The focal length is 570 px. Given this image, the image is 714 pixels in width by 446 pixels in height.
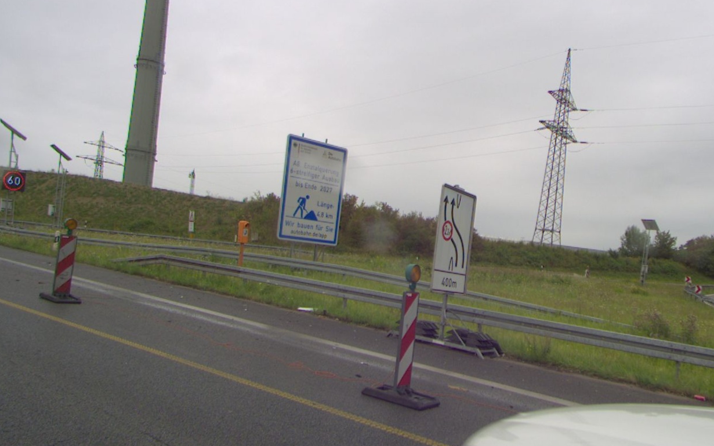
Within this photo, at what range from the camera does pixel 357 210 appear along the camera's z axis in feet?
222

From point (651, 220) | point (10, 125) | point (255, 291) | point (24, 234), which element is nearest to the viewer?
point (255, 291)

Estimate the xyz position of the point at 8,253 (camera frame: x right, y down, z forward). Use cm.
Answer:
(-1255, 115, 2283)

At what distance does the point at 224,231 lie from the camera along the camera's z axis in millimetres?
63261

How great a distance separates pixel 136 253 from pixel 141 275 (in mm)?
5006

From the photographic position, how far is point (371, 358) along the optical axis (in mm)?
8657

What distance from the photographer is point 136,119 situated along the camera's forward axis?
83823mm

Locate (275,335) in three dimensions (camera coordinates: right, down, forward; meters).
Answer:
(-1.37, 1.88, 10.04)

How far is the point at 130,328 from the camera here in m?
9.11

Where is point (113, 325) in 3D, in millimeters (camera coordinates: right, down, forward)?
(-3663, 1528, 9220)

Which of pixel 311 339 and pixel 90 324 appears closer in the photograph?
pixel 90 324

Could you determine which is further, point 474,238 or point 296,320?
point 296,320

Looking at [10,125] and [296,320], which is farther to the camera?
[10,125]

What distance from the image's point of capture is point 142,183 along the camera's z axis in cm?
8361

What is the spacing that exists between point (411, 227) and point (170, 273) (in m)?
47.5

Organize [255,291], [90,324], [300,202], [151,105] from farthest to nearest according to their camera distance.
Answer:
1. [151,105]
2. [300,202]
3. [255,291]
4. [90,324]

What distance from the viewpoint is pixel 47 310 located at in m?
10.3

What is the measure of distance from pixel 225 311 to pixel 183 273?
23.1 feet

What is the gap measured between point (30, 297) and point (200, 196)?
5954cm

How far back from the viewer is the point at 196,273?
19.3m

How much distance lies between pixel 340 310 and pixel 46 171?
7035cm

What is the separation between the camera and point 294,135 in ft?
87.5

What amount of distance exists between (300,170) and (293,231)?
2.48 meters
